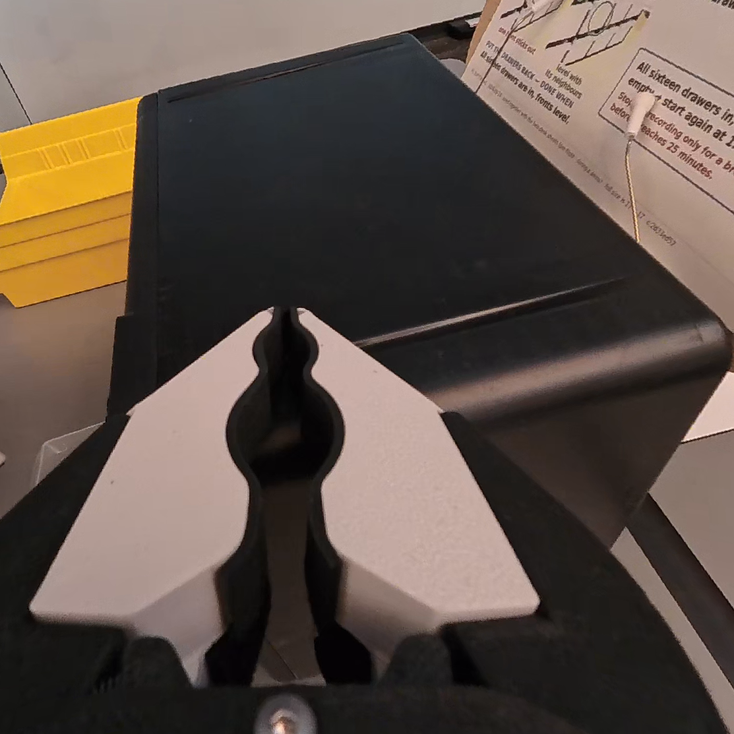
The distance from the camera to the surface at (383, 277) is 0.17 metres.
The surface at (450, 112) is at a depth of 0.24 metres.
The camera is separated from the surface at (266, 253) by 0.18 metres.
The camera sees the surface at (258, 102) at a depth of 0.26 metres.
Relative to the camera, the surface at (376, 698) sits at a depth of 0.05 metres.
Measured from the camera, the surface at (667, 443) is 0.17 metres away.
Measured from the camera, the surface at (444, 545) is 0.07 metres away.
